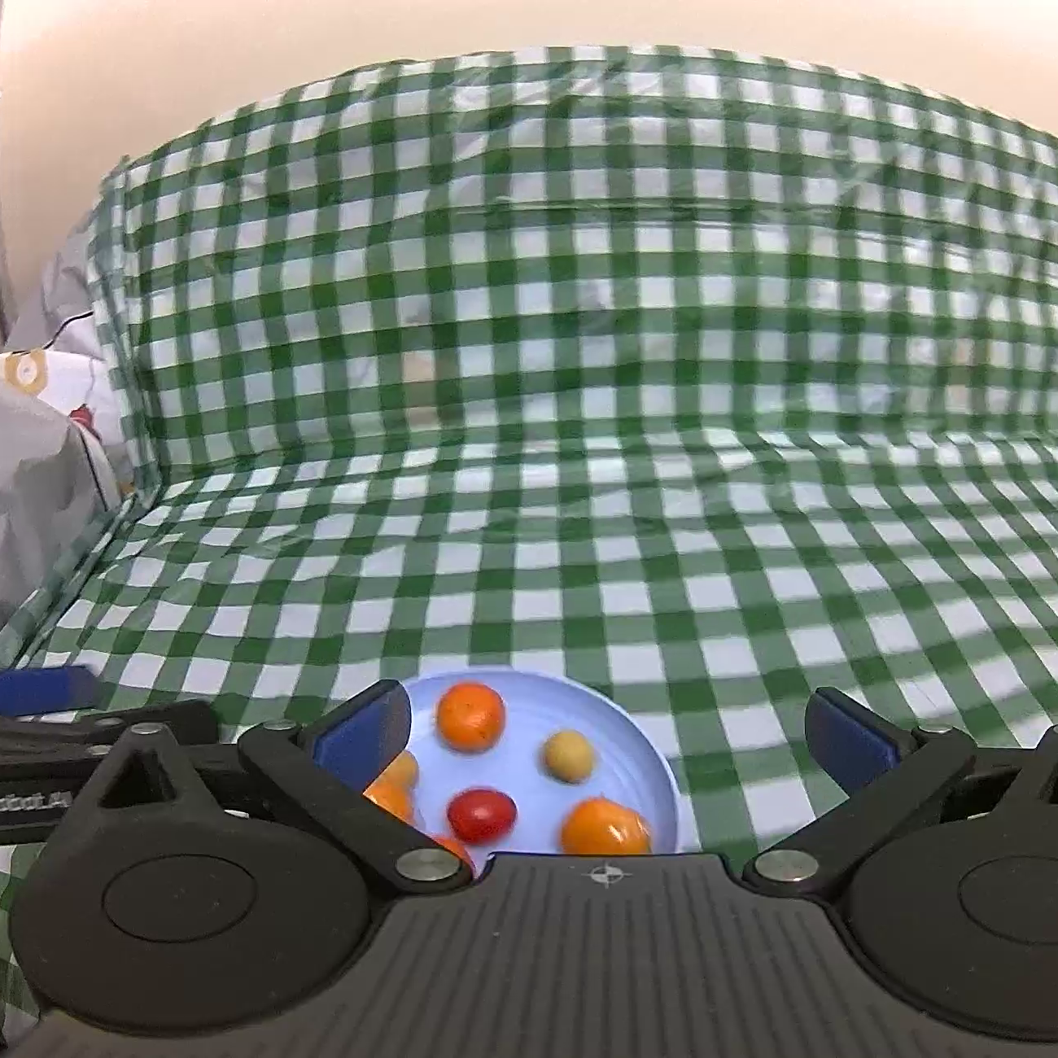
What gripper opening do I need for the small yellowish fruit @ (570,758)? Around 0.030 m.
Compute the norm of the vector from the red tomato-like fruit @ (482,815) to the small yellowish fruit @ (570,758). Around 0.056 m.
depth from camera for the red tomato-like fruit @ (482,815) Around 0.261 m.
